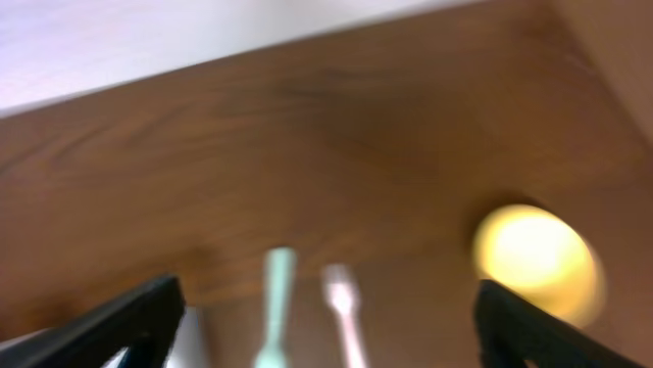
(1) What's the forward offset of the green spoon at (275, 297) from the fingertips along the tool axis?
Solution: The fingertips would come level with the green spoon at (275, 297) after a forward move of 23.0 cm.
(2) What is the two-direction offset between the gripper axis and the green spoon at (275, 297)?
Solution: To center the green spoon at (275, 297) on the tool axis, the gripper moves 5.8 cm left and 21.8 cm down.
